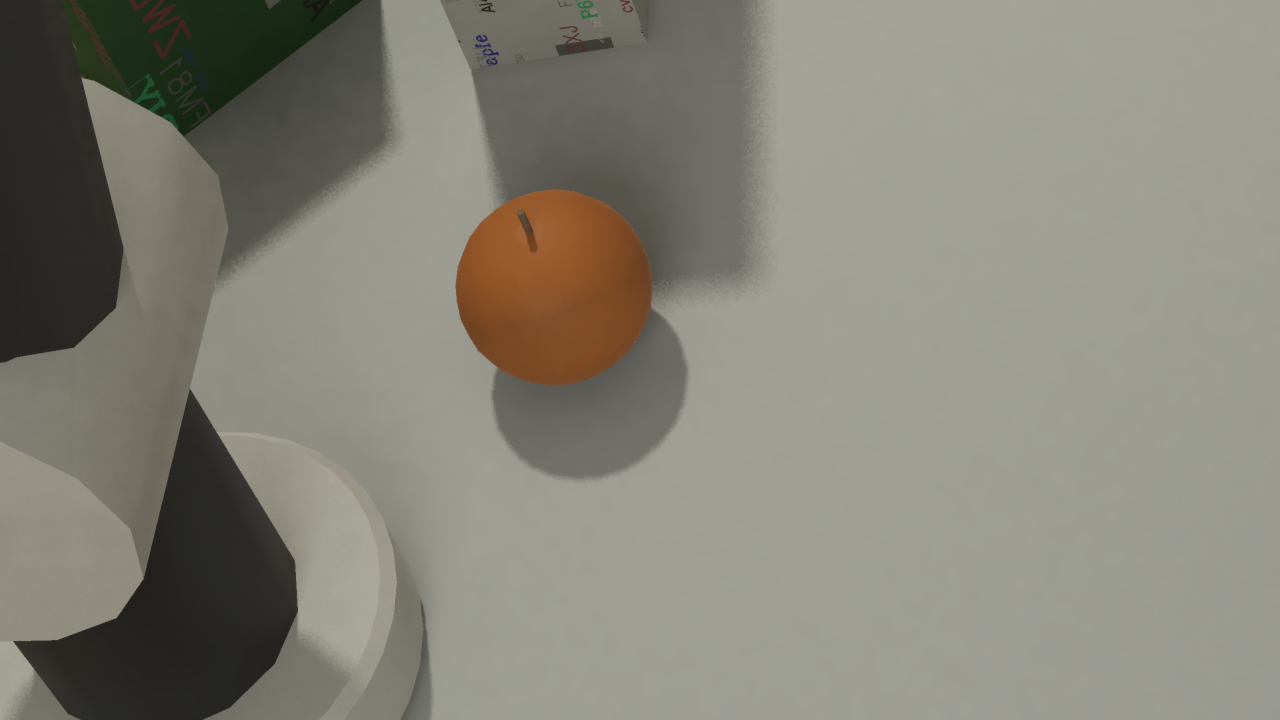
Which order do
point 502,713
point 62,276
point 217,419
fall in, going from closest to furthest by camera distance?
point 62,276
point 502,713
point 217,419

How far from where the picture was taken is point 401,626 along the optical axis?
101.3 centimetres

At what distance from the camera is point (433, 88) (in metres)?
1.177

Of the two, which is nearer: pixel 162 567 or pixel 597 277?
pixel 162 567

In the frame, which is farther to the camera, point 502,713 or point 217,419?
point 217,419

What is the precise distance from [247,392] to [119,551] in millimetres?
240

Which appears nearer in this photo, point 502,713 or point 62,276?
point 62,276

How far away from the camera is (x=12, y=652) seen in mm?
1030

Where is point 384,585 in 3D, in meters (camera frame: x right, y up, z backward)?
(-0.077, -0.068, -1.010)

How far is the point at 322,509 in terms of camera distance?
1.032 metres

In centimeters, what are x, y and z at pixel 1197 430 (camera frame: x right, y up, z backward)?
(16.9, -2.1, -101.0)

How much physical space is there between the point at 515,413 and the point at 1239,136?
25.0 centimetres

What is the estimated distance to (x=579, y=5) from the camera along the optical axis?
3.770 ft

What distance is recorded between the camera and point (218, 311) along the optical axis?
114.0 cm

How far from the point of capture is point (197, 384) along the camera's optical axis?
112.3 cm

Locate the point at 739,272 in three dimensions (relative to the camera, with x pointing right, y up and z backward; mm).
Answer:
(33, 29, -1092)

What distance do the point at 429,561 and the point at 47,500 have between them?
213 mm

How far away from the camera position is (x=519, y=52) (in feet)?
3.836

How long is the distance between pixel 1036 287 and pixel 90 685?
1.052 ft

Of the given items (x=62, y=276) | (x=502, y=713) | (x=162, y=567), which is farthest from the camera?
(x=502, y=713)

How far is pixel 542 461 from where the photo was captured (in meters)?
1.066

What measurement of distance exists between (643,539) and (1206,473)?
17.4 centimetres

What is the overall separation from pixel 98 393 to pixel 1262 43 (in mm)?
428
